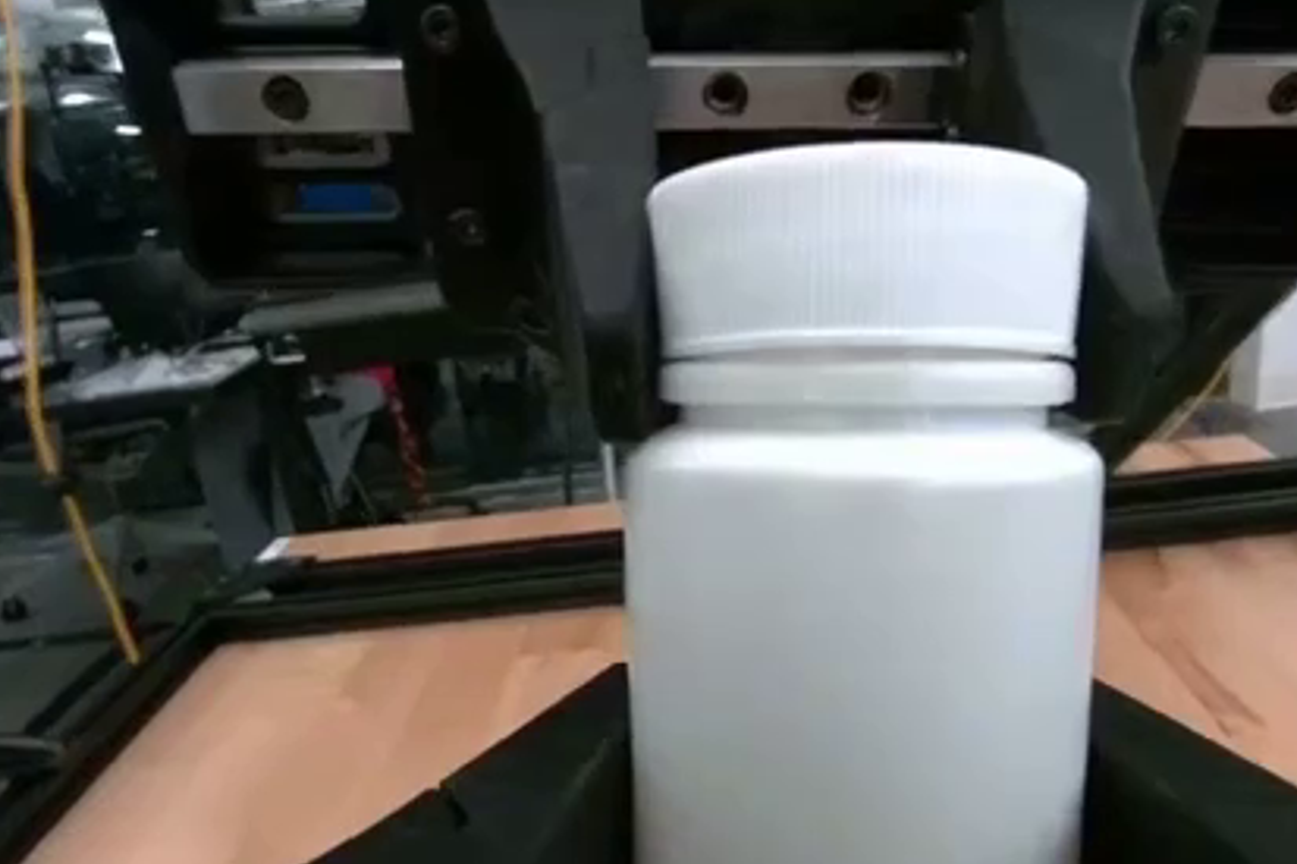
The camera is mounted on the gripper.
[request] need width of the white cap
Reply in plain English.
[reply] That'd be about 0.015 m.
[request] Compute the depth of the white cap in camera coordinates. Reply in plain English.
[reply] 0.074 m.
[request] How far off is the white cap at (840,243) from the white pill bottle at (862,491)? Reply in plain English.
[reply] Best guess: 0.018 m.
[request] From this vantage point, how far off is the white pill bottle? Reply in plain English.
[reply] Roughly 0.073 m from the viewpoint.
